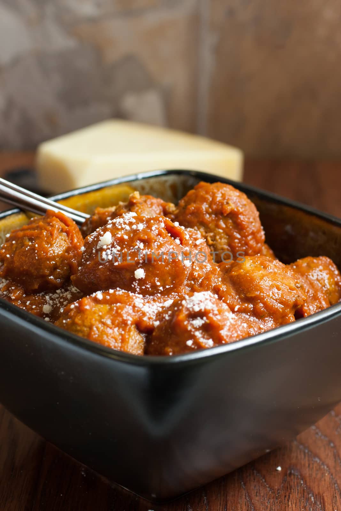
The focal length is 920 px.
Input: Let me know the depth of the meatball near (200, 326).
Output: About 31.3 centimetres
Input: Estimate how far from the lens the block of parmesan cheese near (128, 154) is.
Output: About 59.9 centimetres
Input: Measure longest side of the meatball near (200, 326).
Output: About 3.9 centimetres
